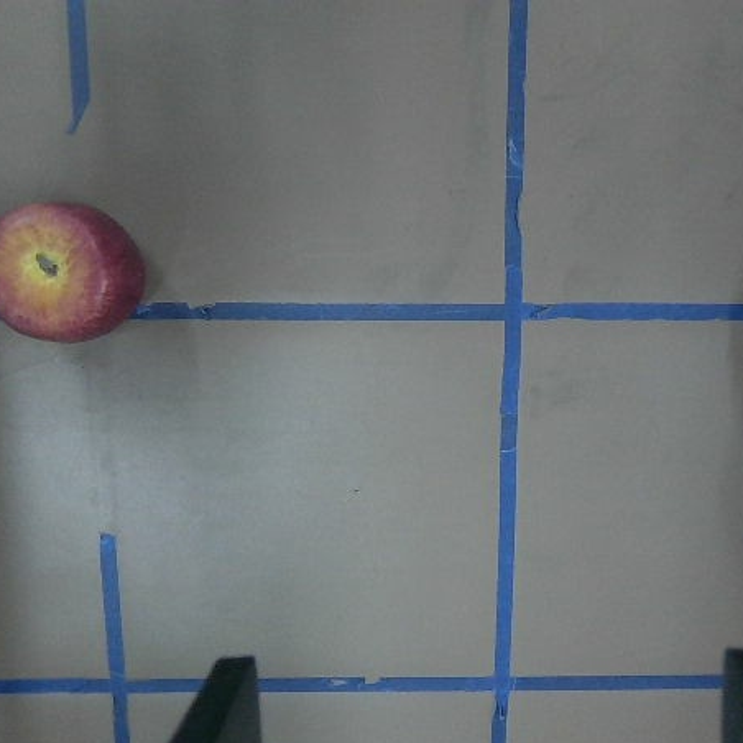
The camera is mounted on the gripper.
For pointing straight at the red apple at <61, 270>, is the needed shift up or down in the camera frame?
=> Up.
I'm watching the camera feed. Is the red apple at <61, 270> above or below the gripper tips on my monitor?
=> Above.
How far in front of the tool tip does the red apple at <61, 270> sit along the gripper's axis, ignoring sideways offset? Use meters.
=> 0.228 metres.
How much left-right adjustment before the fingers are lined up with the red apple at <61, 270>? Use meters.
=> Left by 0.194 metres.
